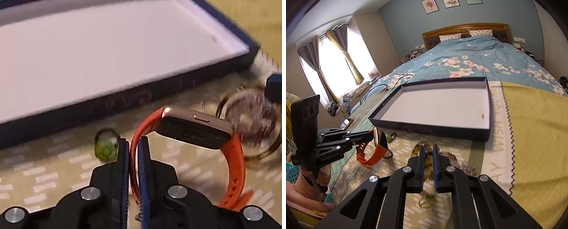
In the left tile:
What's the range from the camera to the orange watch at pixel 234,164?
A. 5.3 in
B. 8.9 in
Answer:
A
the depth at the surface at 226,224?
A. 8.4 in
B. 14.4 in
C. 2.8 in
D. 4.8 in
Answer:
C
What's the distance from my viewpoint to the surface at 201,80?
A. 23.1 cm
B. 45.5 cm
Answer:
A
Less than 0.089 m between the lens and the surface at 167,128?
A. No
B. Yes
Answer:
A
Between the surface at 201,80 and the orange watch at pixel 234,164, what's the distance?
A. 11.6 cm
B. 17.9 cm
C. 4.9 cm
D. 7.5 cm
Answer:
A
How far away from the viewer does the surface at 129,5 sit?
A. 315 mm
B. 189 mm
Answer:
A
